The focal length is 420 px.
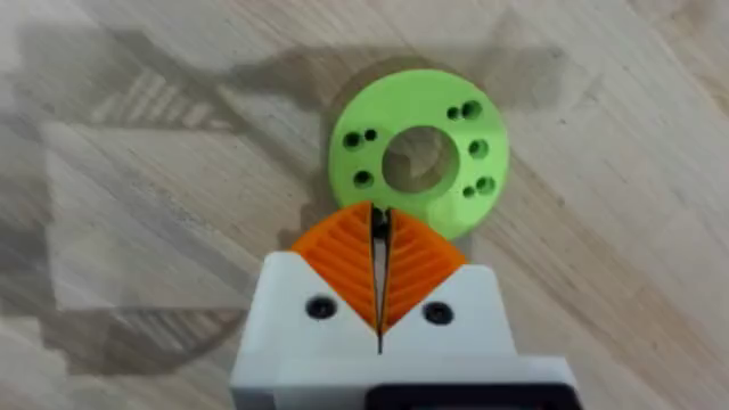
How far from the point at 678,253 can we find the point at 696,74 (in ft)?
0.338

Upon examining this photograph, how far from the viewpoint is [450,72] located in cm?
20.5

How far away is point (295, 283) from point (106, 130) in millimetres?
127

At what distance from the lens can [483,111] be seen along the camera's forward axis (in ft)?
0.655

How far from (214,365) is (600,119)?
25.1cm

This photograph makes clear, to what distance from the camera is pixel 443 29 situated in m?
0.200

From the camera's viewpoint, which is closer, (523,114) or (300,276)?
(300,276)

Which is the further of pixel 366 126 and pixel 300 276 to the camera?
pixel 366 126

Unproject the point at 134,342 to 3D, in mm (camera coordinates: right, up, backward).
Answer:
(-128, -78, -226)

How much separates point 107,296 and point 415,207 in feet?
0.549

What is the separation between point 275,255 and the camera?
15.7 centimetres

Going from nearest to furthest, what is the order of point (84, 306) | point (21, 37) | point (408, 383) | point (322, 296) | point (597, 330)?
point (408, 383) < point (322, 296) < point (21, 37) < point (84, 306) < point (597, 330)

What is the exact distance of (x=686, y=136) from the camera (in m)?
0.229

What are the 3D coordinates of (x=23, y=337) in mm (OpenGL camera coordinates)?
(-183, -73, -220)

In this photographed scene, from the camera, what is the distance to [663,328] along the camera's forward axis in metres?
0.261

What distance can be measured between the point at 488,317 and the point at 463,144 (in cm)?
9.3

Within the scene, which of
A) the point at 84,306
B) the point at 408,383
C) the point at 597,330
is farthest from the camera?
the point at 597,330

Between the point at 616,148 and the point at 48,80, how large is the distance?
28.3 centimetres

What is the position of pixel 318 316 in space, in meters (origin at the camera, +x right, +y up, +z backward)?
(-0.017, -0.038, -0.136)

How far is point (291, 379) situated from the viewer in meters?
0.106

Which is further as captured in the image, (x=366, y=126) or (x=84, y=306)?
(x=84, y=306)

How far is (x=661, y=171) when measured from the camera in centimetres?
23.2

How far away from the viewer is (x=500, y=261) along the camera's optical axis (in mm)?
237
